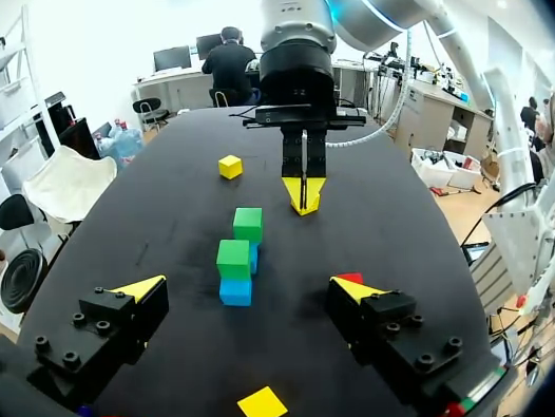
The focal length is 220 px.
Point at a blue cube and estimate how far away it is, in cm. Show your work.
Location: (234, 291)
Endpoints: (219, 292), (250, 292)
Apparent size = 250 - 219 = 31 px
Physical size ≈ 3.1 cm
Distance = focal length · physical size / apparent size = 220 · 3.1 / 31 = 22.0 cm
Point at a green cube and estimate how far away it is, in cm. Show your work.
Location: (232, 262)
Endpoints: (233, 240), (233, 279)
Apparent size = 279 - 240 = 39 px
Physical size ≈ 4.0 cm
Distance = focal length · physical size / apparent size = 220 · 4.0 / 39 = 22.6 cm
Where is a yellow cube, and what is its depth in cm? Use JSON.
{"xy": [230, 165], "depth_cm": 39.4}
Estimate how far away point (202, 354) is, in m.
0.18
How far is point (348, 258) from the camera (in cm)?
26.1
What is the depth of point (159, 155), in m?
0.52
